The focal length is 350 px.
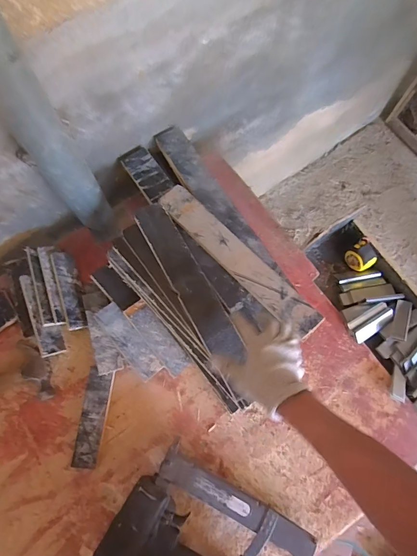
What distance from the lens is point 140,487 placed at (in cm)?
59.8

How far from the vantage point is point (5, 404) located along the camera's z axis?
0.702m

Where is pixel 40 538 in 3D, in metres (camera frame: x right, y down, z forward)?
(-0.300, 0.466, 0.631)

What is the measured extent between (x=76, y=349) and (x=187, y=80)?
0.598 metres

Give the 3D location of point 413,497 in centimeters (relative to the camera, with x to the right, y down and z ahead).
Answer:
(19.7, 21.1, 34.0)

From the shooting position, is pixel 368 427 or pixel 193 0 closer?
pixel 193 0

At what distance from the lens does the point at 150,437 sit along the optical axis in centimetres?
68.5

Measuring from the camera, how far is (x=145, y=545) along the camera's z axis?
57.1 centimetres

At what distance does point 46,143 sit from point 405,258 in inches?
53.97

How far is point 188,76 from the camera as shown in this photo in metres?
0.716

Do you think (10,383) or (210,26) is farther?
(10,383)

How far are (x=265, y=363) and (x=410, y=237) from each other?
121.4 cm

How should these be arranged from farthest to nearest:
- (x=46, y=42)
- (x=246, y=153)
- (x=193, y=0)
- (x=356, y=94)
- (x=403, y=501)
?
(x=356, y=94)
(x=246, y=153)
(x=193, y=0)
(x=46, y=42)
(x=403, y=501)

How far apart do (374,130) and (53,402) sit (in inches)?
65.14

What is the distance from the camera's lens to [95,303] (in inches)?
28.40

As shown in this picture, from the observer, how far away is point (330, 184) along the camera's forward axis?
4.906 ft

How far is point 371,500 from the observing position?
37.0 centimetres

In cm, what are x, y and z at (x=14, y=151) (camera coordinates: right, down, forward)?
(-32.9, -21.5, 59.8)

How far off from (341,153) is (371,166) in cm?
15.0

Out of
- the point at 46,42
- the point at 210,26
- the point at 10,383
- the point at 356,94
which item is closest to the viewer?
the point at 46,42

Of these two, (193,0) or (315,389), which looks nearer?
(193,0)

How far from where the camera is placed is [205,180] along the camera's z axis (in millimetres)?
756

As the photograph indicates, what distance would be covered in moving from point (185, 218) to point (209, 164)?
0.189 metres
